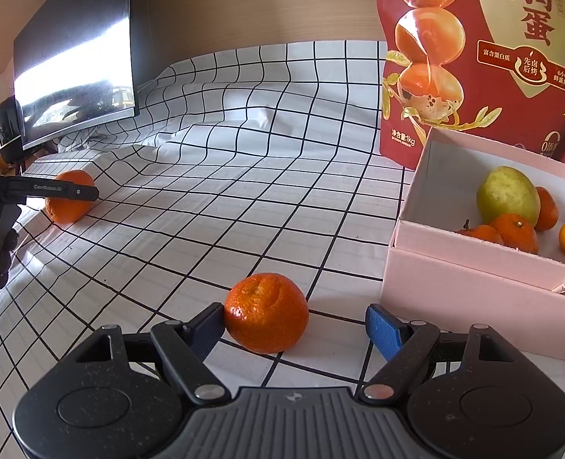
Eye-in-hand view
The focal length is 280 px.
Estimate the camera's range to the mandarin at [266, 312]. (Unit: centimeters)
12.1 cm.
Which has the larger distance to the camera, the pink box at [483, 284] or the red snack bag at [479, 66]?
The red snack bag.
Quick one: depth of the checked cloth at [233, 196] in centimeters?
30.9 cm.
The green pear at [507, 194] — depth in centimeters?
17.7 cm.
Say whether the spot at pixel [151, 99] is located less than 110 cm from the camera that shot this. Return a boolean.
True
